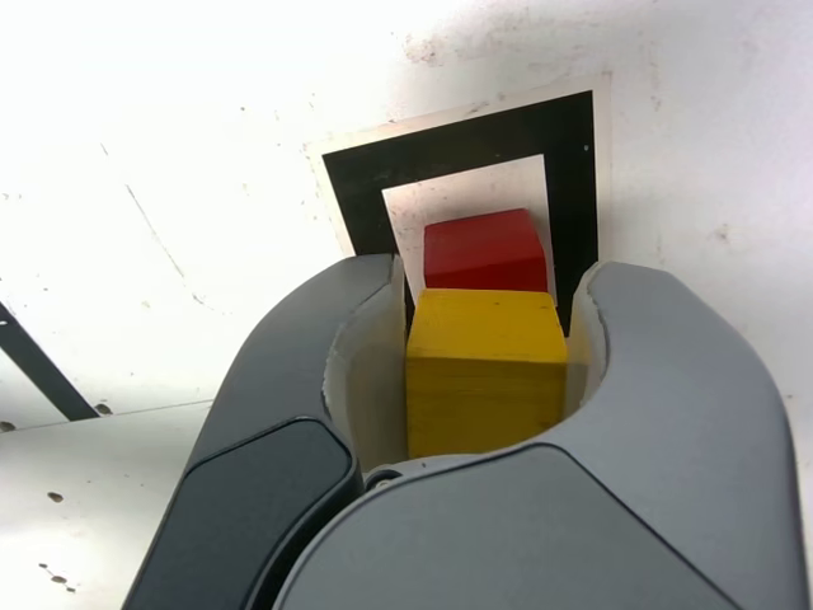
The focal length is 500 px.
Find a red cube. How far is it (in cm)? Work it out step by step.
Position in the image: (489, 250)
Edges: (424, 250), (543, 250)
Apparent size = 543 − 424 = 119 px
Actual size ≈ 4.1 cm
Distance from the camera = focal length × actual size / apparent size = 500 × 4.1 / 119 = 17.2 cm
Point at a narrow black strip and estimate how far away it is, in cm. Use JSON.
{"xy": [18, 343], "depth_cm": 24.3}
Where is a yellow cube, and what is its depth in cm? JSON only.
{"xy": [501, 394], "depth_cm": 12.0}
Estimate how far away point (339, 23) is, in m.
0.158
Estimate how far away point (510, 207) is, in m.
0.193
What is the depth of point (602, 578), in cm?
4.9
